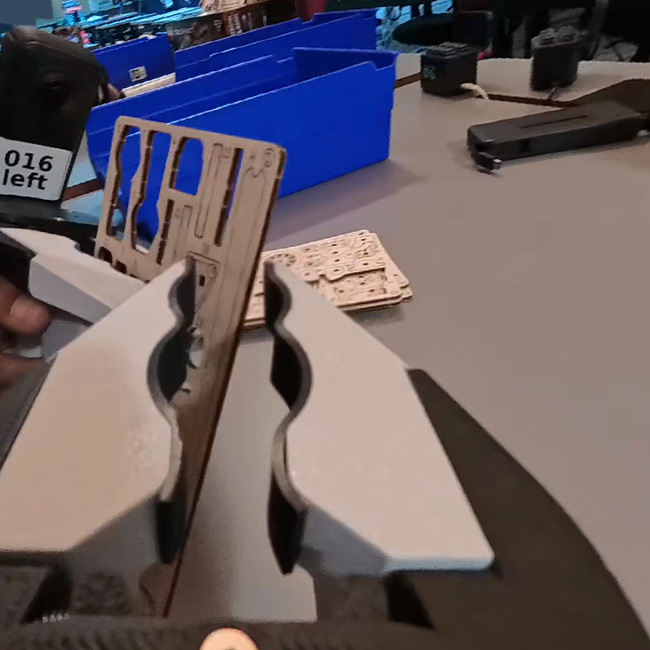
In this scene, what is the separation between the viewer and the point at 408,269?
1.224 feet

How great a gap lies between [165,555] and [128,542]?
1.2 centimetres

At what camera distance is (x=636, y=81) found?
648 millimetres

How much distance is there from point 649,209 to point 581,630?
40.1cm

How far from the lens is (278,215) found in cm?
47.5

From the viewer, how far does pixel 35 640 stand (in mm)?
48

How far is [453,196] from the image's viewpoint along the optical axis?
46.0 centimetres

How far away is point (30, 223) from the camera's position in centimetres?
20.7

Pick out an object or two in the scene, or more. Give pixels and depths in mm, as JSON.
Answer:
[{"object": "desk", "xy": [547, 293], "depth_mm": 332}]

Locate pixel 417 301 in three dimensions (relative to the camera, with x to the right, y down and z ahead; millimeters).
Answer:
(53, -16, 339)

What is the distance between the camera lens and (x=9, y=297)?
18.3 cm

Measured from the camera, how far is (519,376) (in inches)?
10.88

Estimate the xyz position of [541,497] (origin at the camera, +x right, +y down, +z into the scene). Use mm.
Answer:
(28, 23, 78)
